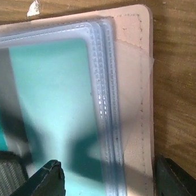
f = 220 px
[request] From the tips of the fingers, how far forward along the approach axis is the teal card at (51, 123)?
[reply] Approx. 11 millimeters.
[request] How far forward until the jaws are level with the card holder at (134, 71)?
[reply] I'd say 10 millimeters.
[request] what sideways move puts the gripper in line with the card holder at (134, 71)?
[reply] For the card holder at (134, 71): 9 millimeters to the right.
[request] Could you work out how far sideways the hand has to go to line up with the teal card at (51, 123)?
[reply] Best guess: 26 millimeters to the left.
